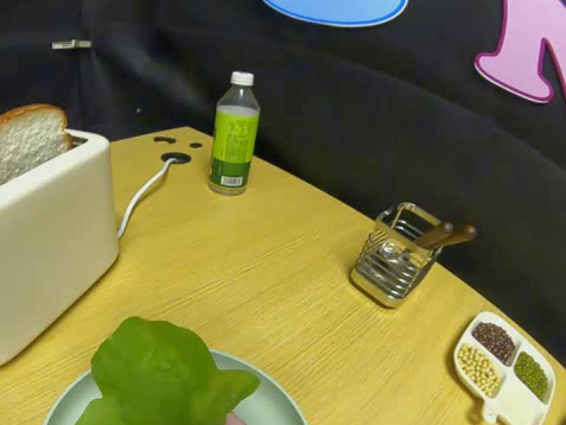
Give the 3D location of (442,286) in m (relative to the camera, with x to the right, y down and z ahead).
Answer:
(0.225, 0.100, 0.503)

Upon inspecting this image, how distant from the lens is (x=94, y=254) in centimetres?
33.7

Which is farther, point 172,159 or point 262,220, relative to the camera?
point 172,159

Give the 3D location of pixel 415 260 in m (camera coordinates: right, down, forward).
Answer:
(0.143, 0.050, 0.398)

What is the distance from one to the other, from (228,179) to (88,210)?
0.284 m

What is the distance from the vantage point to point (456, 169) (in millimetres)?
551

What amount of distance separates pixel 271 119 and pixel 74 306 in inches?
21.62

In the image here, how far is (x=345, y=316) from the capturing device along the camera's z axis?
40.9cm

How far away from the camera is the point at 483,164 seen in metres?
0.518

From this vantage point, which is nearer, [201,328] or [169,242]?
[201,328]

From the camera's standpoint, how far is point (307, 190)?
667mm

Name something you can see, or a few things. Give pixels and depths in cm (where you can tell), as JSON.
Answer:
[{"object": "leafy greens", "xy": [159, 391]}, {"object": "green bottle", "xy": [235, 132], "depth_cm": 54.2}, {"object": "white toaster", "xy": [4, 248], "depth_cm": 22.2}, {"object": "metal utensil holder", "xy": [401, 255], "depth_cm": 40.7}]

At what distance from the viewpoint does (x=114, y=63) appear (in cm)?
90.4

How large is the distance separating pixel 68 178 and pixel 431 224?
398 mm

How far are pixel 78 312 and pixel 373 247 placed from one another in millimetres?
324

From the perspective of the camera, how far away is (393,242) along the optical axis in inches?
16.26

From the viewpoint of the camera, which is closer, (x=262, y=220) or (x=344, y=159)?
(x=262, y=220)

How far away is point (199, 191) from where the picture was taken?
0.585 meters
